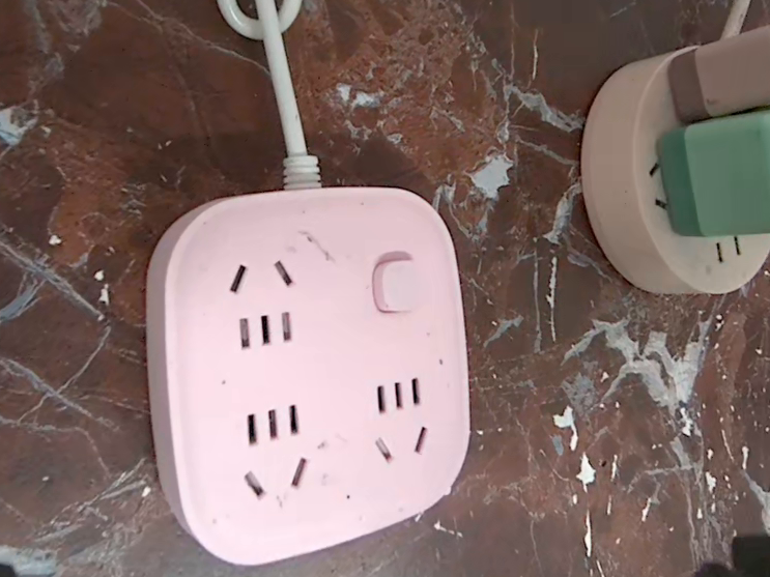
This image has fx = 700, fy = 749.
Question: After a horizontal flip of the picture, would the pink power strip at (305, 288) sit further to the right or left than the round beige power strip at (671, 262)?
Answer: right

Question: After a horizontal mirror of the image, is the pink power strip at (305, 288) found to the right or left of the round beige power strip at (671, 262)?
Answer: right

